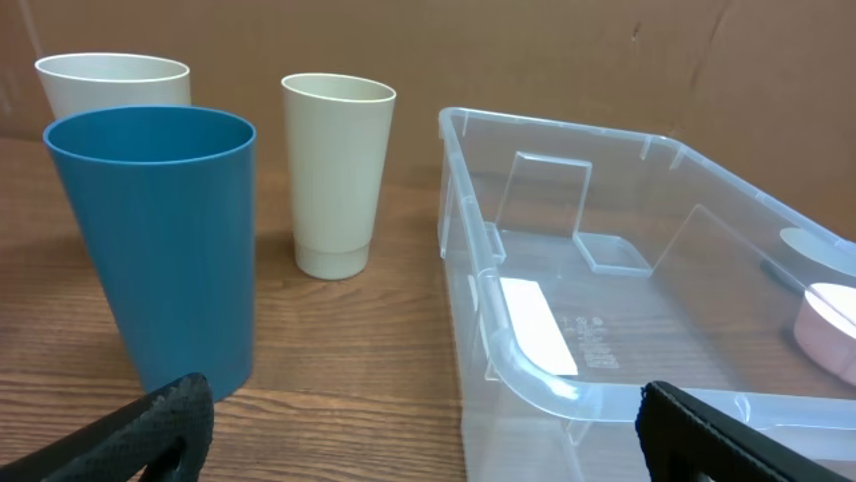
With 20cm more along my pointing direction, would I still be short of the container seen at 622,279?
yes

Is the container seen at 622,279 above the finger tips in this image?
yes

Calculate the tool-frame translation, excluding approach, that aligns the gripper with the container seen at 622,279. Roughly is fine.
right: 21cm; down: 17cm

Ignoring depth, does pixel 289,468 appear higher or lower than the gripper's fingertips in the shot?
lower

